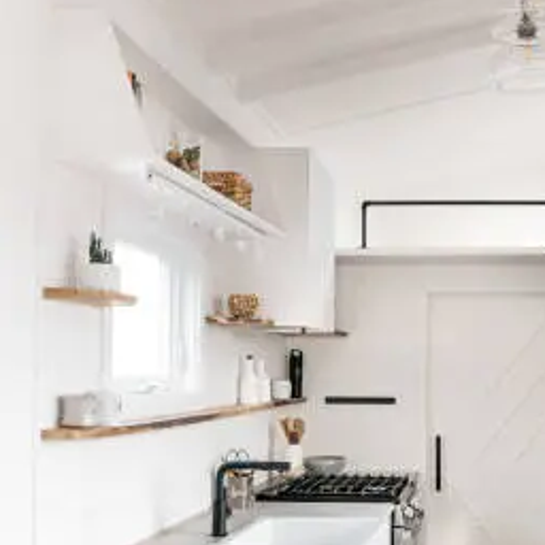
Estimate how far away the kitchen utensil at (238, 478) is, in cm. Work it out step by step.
Opposite edges: (235, 447), (242, 511)
True size: about 25.6 cm
Size in the image = sqrt((242 - 235)^2 + (511 - 447)^2) = 64 px
Focal length: about 1080 px
Distance from the camera = focal length * true size / size in the image = 1080 * 25.6 / 64 = 432.0 cm
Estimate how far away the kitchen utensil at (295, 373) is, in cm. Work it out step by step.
Opposite edges: (295, 348), (295, 400)
True size: about 28.1 cm
Size in the image = 400 - 348 = 52 px
Distance from the camera = focal length * true size / size in the image = 1080 * 28.1 / 52 = 583.6 cm
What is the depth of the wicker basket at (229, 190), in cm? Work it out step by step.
Opposite edges: (202, 172), (252, 202)
True size: about 21.7 cm
Size in the image = sqrt((252 - 202)^2 + (202 - 172)^2) = 58 px
Distance from the camera = focal length * true size / size in the image = 1080 * 21.7 / 58 = 404.1 cm
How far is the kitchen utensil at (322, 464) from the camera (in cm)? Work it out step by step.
Opposite edges: (304, 465), (346, 465)
True size: about 21.9 cm
Size in the image = 346 - 304 = 42 px
Distance from the camera = focal length * true size / size in the image = 1080 * 21.9 / 42 = 563.1 cm
